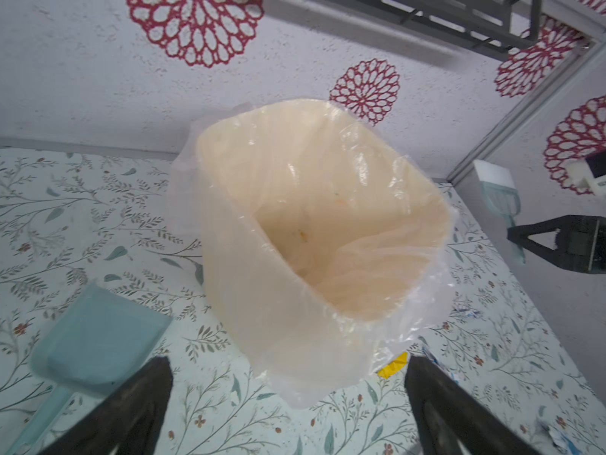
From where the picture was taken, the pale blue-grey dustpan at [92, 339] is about 12 inches away.
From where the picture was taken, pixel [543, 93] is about 26 inches away.
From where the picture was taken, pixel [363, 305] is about 7 inches away.
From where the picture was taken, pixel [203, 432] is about 12 inches away.
